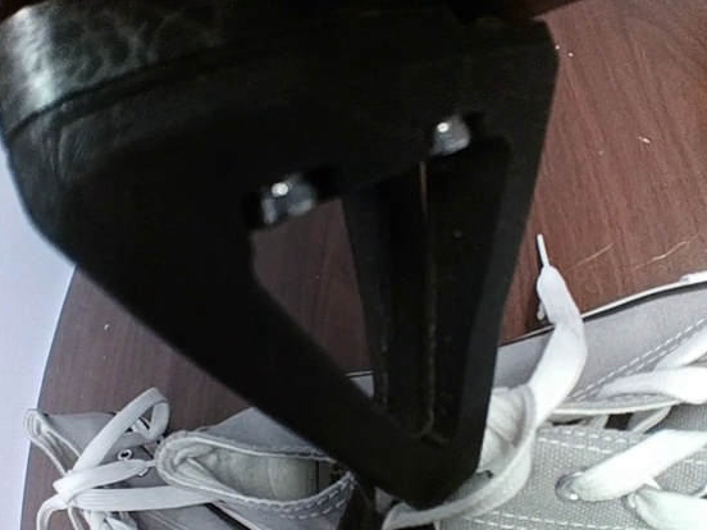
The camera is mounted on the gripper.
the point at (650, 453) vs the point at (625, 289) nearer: The point at (650, 453)
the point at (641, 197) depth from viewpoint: 148 mm
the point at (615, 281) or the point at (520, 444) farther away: The point at (615, 281)
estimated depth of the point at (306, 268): 234 mm
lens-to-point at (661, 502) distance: 64 mm
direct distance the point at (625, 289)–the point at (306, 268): 159 mm
